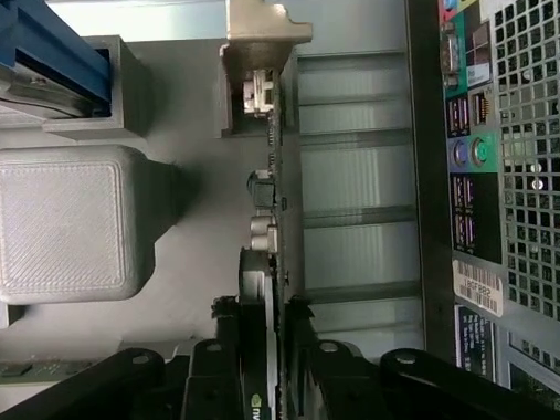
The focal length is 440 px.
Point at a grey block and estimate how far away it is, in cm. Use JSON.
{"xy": [62, 220], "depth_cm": 7.7}
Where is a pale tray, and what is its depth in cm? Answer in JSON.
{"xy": [185, 291], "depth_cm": 21.9}
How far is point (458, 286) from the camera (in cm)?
20.4
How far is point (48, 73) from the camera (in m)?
0.125
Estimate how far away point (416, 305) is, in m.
0.225
